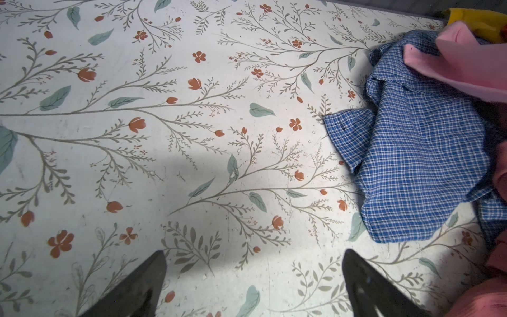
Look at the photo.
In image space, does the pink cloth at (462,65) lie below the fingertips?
no

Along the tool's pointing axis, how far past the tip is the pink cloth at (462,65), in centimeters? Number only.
19.0

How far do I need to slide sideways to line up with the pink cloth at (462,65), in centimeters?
right by 27.2

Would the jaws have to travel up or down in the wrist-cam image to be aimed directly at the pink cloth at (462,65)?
up

